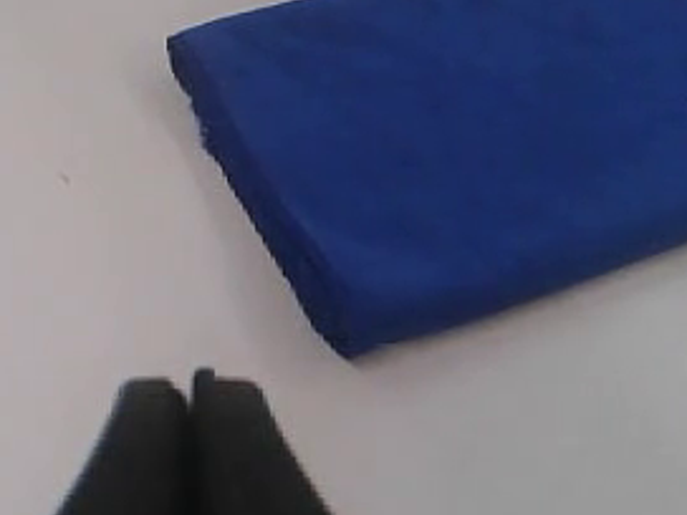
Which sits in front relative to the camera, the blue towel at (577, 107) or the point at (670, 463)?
The point at (670, 463).
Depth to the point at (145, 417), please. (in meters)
0.106 meters.
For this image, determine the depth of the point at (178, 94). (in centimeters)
54.9 centimeters.
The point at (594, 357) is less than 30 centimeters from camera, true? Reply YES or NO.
NO.
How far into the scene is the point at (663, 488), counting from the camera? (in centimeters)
44.5 centimeters.
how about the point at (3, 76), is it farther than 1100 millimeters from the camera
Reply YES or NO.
NO.
